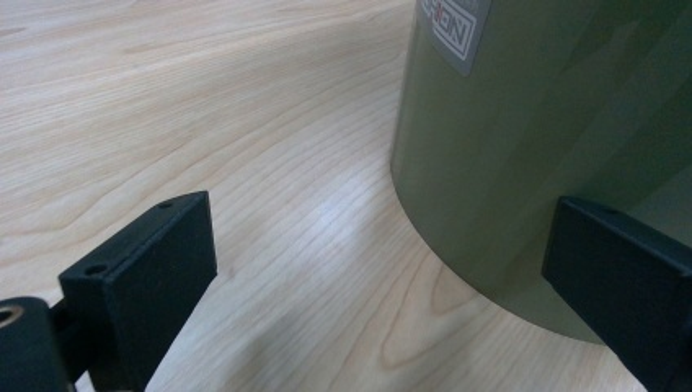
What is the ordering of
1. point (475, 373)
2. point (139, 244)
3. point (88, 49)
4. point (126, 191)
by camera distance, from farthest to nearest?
1. point (88, 49)
2. point (126, 191)
3. point (475, 373)
4. point (139, 244)

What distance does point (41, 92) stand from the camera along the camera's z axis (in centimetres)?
17.8

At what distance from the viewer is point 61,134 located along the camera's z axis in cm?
16.2

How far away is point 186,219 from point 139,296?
0.021 metres

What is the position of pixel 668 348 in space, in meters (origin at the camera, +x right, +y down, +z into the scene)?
(0.056, 0.027, 0.061)

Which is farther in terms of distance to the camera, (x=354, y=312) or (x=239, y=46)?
(x=239, y=46)

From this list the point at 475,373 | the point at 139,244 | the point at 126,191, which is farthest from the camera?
the point at 126,191

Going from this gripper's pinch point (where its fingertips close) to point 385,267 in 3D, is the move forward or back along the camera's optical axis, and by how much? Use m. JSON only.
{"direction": "forward", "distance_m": 0.026}

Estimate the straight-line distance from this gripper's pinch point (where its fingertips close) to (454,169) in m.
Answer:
0.032

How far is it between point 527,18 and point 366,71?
164 mm

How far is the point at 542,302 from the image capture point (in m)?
0.112

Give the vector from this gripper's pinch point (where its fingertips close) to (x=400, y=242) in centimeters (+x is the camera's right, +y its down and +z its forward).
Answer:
(1.3, 1.3, 3.5)

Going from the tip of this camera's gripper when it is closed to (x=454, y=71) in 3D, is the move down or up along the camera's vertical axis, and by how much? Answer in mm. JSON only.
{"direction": "up", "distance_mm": 43}

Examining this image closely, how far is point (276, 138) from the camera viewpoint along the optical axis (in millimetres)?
178

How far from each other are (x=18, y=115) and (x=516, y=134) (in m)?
0.214

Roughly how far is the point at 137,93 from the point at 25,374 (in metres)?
0.176

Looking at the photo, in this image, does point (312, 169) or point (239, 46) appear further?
point (239, 46)

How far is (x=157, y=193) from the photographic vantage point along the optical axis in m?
0.147

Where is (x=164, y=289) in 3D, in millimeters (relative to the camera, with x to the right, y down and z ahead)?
(-37, 19, 71)

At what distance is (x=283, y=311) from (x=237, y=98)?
0.406 ft

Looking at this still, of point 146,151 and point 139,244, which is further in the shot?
point 146,151

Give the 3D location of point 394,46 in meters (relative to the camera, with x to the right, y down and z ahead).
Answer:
(0.036, -0.108, 0.256)

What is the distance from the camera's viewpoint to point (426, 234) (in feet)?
0.478

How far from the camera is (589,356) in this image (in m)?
0.125

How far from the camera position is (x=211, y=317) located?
0.387ft

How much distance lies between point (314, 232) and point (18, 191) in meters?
0.118

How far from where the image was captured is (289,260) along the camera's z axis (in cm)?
13.5
